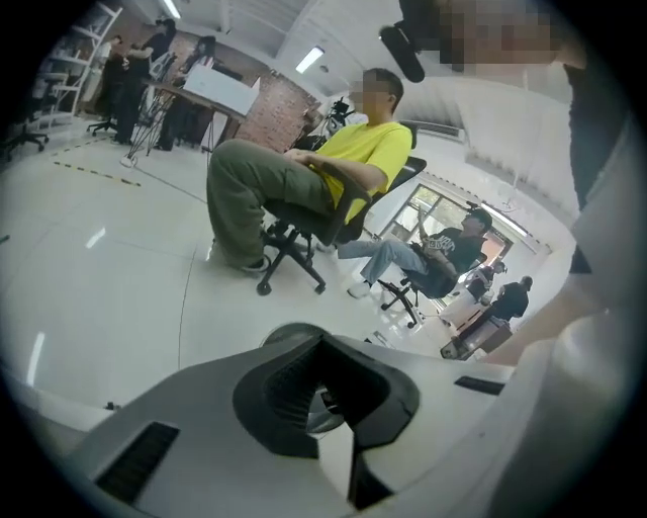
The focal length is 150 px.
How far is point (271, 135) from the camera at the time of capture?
315.8cm

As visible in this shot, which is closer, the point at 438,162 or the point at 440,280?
the point at 440,280

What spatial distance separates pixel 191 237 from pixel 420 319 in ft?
7.061

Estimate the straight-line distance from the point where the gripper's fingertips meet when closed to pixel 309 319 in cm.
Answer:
68.8

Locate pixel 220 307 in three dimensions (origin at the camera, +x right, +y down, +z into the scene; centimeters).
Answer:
(-39.6, 18.9, 51.2)

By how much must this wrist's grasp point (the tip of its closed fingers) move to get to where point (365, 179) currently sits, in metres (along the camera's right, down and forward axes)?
(0.135, -0.322, 0.370)

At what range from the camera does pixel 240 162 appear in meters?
0.336

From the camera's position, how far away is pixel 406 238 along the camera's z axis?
4.750m

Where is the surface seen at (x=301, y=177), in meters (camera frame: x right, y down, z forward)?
(-0.070, -0.259, 0.456)

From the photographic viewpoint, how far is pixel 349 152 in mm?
564

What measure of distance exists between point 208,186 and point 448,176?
17.427ft

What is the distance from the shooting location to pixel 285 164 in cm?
41.5

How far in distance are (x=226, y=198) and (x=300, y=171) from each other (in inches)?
9.54

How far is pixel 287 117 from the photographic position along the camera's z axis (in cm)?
301.0

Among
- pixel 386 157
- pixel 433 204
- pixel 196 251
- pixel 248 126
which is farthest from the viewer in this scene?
pixel 433 204

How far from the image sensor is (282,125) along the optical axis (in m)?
3.108

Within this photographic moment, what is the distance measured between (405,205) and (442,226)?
1.448 meters

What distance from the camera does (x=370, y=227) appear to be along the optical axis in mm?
5661

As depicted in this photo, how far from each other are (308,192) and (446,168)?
15.439 feet

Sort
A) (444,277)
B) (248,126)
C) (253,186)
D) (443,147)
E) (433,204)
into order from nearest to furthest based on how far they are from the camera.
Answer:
(253,186) → (444,277) → (443,147) → (248,126) → (433,204)

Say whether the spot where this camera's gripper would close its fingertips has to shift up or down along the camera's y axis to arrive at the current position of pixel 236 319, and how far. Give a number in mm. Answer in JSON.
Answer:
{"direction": "down", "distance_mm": 180}

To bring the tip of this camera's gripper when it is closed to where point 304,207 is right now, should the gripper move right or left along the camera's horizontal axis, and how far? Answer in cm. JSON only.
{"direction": "left", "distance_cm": 7.8}

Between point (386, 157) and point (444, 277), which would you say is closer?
point (386, 157)

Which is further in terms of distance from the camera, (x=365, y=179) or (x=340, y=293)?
(x=340, y=293)

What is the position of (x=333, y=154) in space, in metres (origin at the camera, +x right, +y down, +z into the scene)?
(0.045, -0.487, 0.637)

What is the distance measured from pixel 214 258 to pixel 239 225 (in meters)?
0.365

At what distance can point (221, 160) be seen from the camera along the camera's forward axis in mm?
320
